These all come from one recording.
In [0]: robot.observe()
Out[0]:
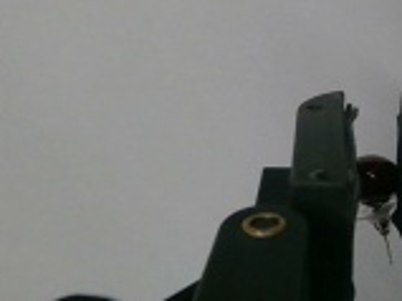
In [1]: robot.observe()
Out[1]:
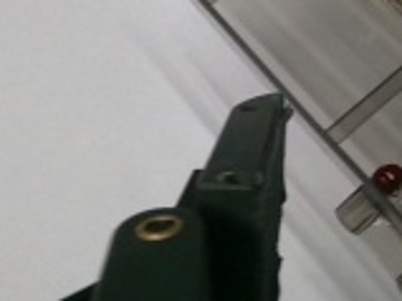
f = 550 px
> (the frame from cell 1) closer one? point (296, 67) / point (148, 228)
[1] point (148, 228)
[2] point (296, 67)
1
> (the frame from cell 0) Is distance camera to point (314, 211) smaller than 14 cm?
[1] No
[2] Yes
2
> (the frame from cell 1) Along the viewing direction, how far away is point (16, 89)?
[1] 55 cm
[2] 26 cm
2
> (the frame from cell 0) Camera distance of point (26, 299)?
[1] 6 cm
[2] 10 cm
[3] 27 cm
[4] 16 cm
4
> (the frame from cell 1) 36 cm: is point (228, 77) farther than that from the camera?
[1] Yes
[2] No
2
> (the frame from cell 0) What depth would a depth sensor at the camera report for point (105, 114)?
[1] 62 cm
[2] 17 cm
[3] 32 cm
2
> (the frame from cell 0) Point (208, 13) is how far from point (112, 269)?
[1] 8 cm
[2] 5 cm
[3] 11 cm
1
